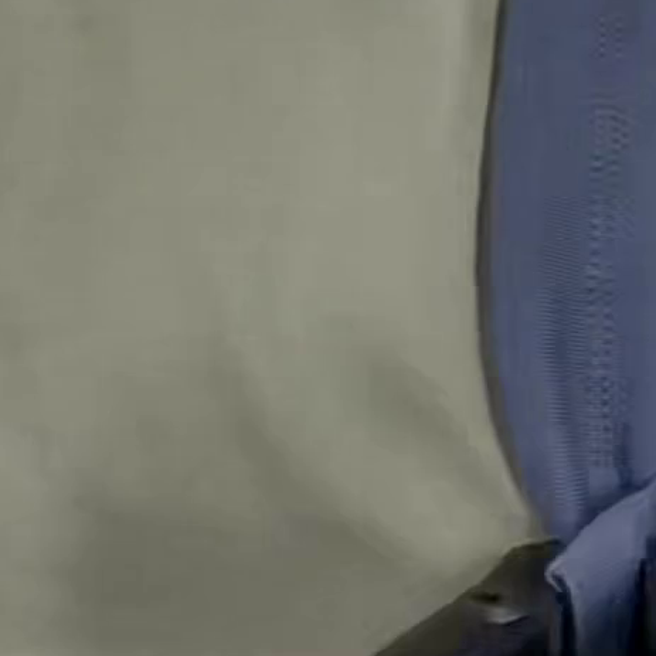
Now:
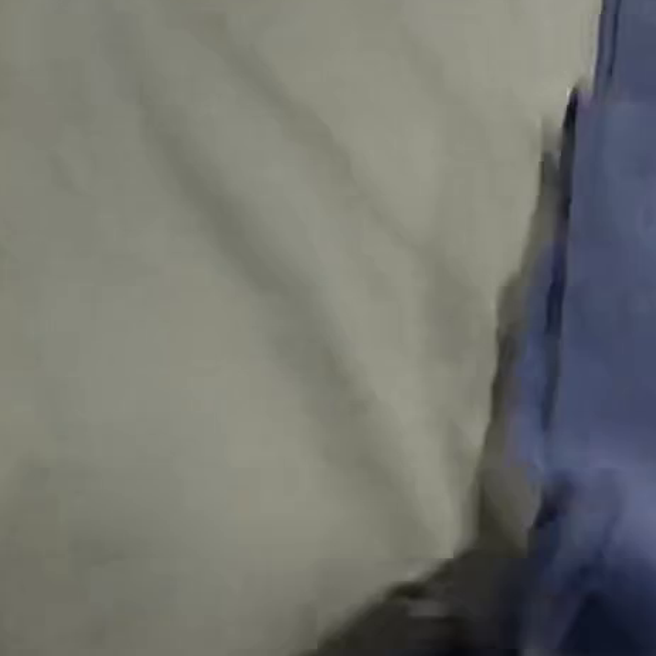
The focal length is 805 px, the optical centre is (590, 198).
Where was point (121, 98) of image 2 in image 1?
out of view
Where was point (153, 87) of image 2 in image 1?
out of view
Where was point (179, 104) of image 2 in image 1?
out of view
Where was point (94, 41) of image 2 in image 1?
out of view
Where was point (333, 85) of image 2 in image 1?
out of view
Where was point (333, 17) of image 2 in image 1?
out of view
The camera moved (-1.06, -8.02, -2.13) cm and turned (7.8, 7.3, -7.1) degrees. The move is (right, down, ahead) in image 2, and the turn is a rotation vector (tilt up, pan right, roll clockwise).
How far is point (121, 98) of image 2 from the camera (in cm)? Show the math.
Same point in image 1: out of view, so can't triangulate
Depth ≈ 18.9 cm
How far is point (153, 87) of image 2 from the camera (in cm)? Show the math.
Same point in image 1: out of view, so can't triangulate
Depth ≈ 19.3 cm
